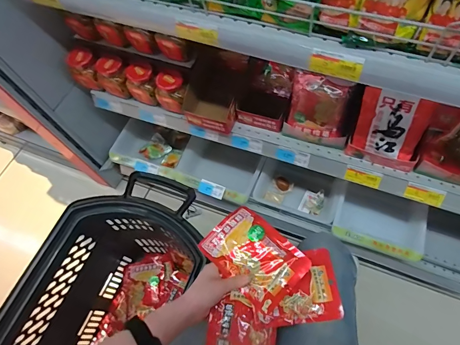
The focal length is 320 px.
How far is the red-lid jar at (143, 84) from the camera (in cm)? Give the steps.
Edge pixels: (138, 62), (143, 104)
Real span ~ 10.6 cm
Span in pixels = sqrt((143 - 138)**2 + (104 - 62)**2) = 42 px
Depth = focal length * real span / span in pixels = 320 * 10.6 / 42 = 80.8 cm
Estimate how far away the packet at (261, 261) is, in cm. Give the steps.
Edge pixels: (218, 224), (289, 291)
Real span ~ 16.4 cm
Span in pixels = sqrt((289 - 218)**2 + (291 - 224)**2) = 98 px
Depth = focal length * real span / span in pixels = 320 * 16.4 / 98 = 53.6 cm
